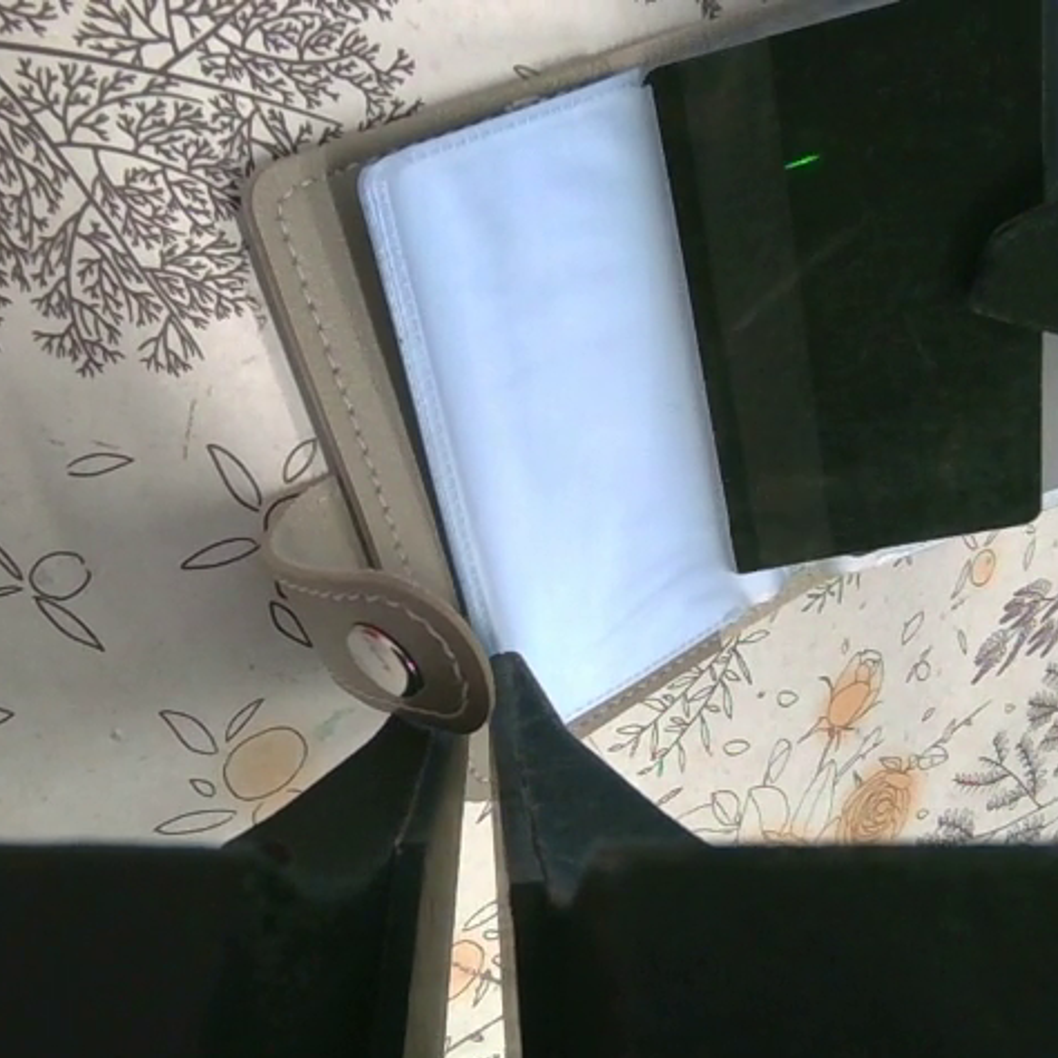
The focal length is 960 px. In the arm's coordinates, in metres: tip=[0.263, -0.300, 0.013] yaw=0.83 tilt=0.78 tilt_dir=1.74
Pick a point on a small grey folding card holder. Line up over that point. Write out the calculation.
Small grey folding card holder: at (465, 239)
Going straight down, the gripper lands at: (458, 652)
Error right in the picture ≈ -0.002 m
Error up in the picture ≈ 0.063 m
Picture right, in the arm's axes = (cos(yaw), sin(yaw)) = (cos(0.83), sin(0.83)) = (0.675, 0.738)
Picture up, in the arm's axes = (-sin(yaw), cos(yaw)) = (-0.738, 0.675)
Move = error right × picture right + error up × picture up = -0.002 × (0.675, 0.738) + 0.063 × (-0.738, 0.675) = (-0.048, 0.041) m
New position = tip + move = (0.263, -0.300) + (-0.048, 0.041) = (0.215, -0.259) m
Length of the move = √((-0.048)² + 0.041²) = 0.063 m
Lined up already (within 0.02 m)? 0.063 ≥ 0.02, so no
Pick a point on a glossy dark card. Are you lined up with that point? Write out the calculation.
Glossy dark card: at (847, 128)
Going straight down, the gripper lands at: (458, 652)
Error right in the picture ≈ 0.053 m
Error up in the picture ≈ 0.080 m
Picture right, in the arm's axes = (cos(yaw), sin(yaw)) = (cos(0.83), sin(0.83)) = (0.675, 0.738)
Picture up, in the arm's axes = (-sin(yaw), cos(yaw)) = (-0.738, 0.675)
Move = error right × picture right + error up × picture up = 0.053 × (0.675, 0.738) + 0.080 × (-0.738, 0.675) = (-0.023, 0.093) m
New position = tip + move = (0.263, -0.300) + (-0.023, 0.093) = (0.240, -0.207) m
Length of the move = √((-0.023)² + 0.093²) = 0.096 m
Lined up (within 0.02 m)? 0.096 ≥ 0.02, so no
